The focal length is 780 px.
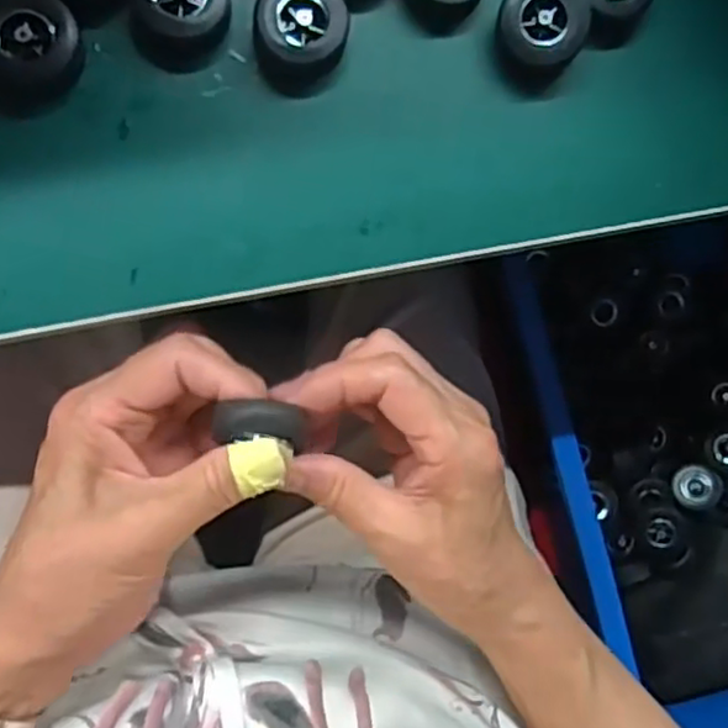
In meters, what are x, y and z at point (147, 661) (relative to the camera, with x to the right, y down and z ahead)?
(-0.100, 0.138, 0.371)

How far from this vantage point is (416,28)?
326 millimetres

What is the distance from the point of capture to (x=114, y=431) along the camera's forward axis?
0.995 feet

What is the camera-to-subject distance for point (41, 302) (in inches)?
11.96

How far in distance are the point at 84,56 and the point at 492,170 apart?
170 millimetres

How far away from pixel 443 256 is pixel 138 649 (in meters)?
0.23

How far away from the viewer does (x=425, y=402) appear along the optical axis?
1.019ft

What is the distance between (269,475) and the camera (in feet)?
1.00

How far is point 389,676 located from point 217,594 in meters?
0.11

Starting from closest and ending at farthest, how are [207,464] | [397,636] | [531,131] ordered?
[207,464] → [531,131] → [397,636]

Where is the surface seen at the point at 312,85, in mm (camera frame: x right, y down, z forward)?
(-21, -115, 321)

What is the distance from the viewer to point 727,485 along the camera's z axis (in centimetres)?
58.0

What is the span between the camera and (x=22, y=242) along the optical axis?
0.993ft

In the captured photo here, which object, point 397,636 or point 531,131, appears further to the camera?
point 397,636

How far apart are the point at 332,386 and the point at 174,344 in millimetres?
64

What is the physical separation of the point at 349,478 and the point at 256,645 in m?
0.11

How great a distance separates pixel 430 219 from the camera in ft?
1.06

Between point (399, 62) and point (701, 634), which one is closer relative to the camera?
point (399, 62)

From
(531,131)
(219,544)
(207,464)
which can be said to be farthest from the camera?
(219,544)

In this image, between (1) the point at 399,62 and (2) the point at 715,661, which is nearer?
(1) the point at 399,62

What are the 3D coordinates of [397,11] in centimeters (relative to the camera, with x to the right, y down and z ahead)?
(1.4, -14.9, 32.5)

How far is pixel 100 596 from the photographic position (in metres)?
0.29

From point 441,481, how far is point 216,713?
0.13 meters
